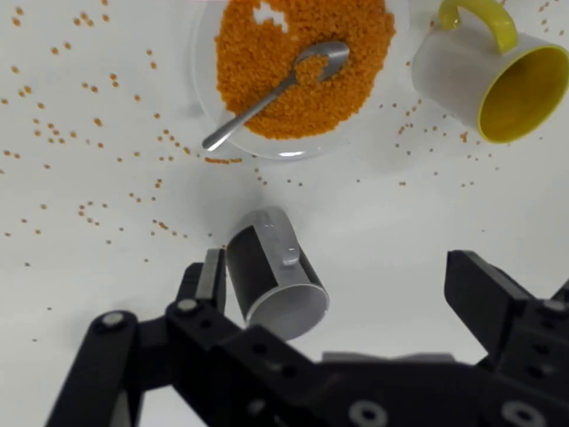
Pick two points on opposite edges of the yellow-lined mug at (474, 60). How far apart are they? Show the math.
True size ~ 12.2 cm
Endpoints: (431, 30), (552, 113)
Size in pixels = sqrt((552 - 431)**2 + (113 - 30)**2) = 147 px
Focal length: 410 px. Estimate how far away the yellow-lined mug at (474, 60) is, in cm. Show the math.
Distance from the camera = focal length * true size / size in pixels = 410 * 12.2 / 147 = 34.0 cm
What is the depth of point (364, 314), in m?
0.61
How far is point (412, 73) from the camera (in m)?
0.39
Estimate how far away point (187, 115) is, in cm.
35.0
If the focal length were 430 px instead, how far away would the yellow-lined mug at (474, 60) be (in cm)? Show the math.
Distance from the camera = focal length * true size / size in pixels = 430 * 12.2 / 147 = 35.7 cm
